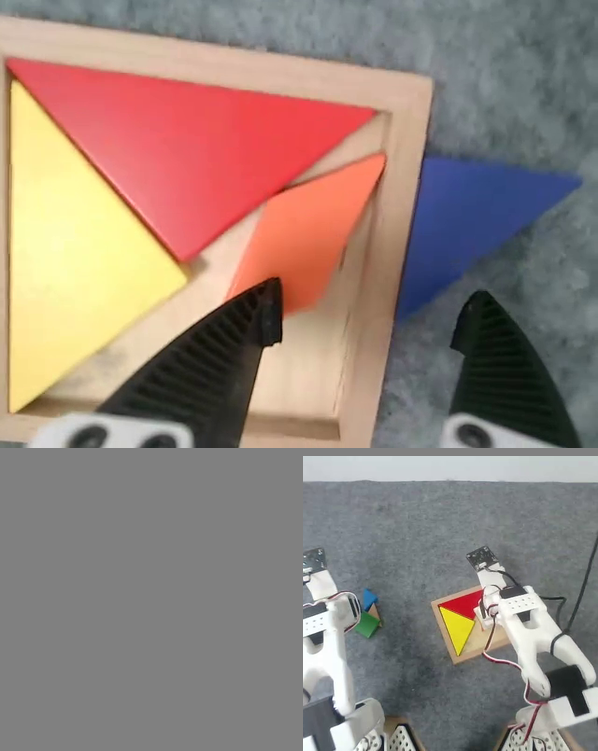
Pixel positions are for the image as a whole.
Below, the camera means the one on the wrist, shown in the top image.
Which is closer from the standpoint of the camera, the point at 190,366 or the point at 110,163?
the point at 190,366

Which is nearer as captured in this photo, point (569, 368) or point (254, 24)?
point (254, 24)

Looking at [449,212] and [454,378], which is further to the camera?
[454,378]

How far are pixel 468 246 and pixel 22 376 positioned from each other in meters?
0.140

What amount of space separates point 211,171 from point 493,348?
3.28 inches

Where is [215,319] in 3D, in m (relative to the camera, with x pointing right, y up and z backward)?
(-0.019, -0.025, -0.104)

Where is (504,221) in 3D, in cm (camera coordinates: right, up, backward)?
(6.1, -0.1, -12.5)

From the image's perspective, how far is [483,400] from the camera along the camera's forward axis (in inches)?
3.31

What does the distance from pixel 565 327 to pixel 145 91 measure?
0.493ft

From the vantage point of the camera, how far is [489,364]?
0.094 meters

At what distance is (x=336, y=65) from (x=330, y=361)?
0.302 ft

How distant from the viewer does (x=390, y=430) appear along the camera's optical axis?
0.147 metres

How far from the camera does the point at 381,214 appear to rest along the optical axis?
0.123 m

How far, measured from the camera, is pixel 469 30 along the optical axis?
0.123 meters

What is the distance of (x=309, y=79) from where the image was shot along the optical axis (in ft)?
0.376

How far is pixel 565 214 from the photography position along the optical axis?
0.135 meters

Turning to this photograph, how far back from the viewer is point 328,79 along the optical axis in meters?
0.115
